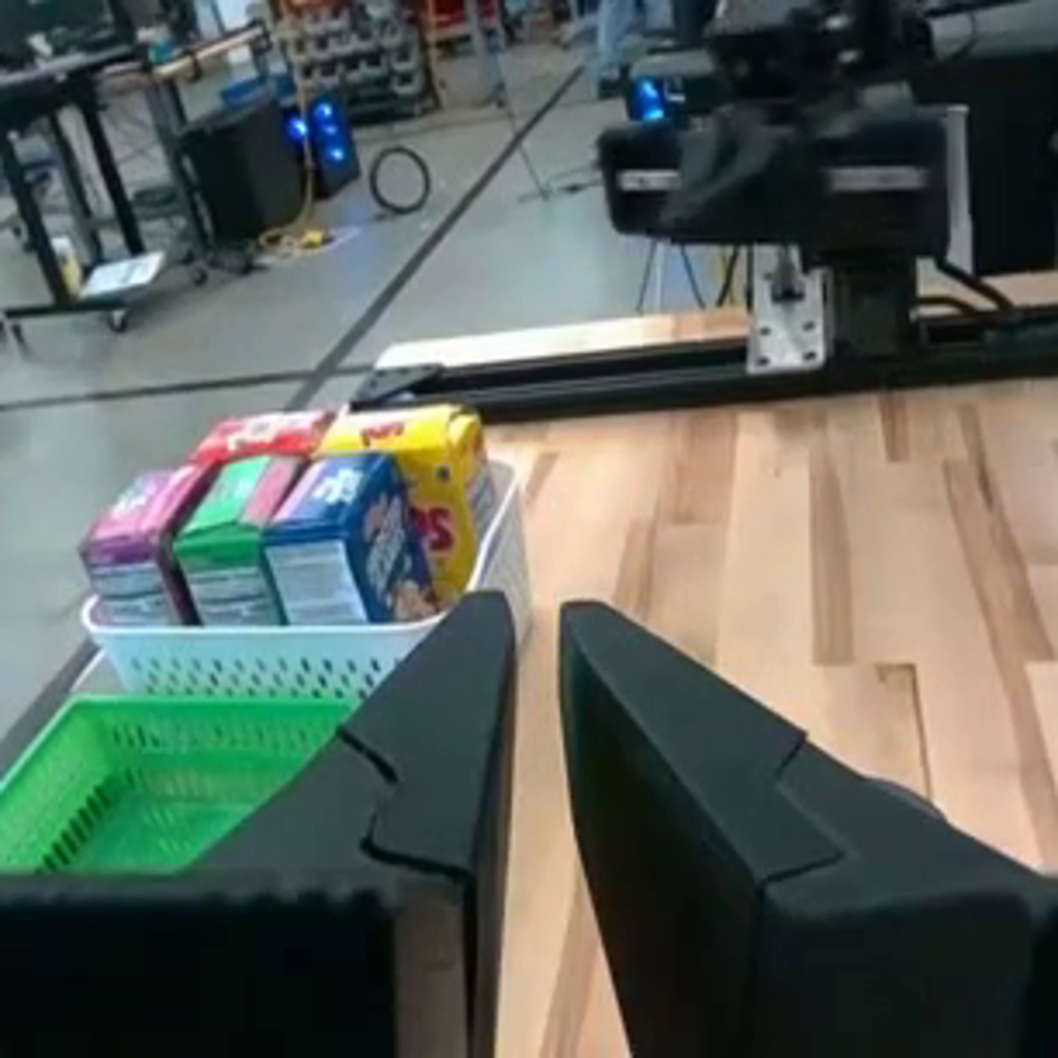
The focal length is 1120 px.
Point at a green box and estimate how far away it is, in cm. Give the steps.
Pixel: (219, 541)
Edge pixels: (222, 623), (244, 462)
Size in the image = √((244 − 222)² + (623 − 462)²) = 162 px
Actual size ≈ 7.2 cm
Distance = focal length × actual size / size in the image = 1120 × 7.2 / 162 = 49.8 cm
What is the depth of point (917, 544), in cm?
53.1
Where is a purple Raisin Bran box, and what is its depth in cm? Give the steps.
Pixel: (126, 551)
Edge pixels: (133, 623), (151, 472)
Size in the image = √((151 − 133)² + (623 − 472)²) = 152 px
Actual size ≈ 7.0 cm
Distance = focal length × actual size / size in the image = 1120 × 7.0 / 152 = 51.6 cm
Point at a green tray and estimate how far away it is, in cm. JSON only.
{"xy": [150, 769], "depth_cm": 50.1}
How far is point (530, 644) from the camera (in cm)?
53.5
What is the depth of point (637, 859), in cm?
7.9
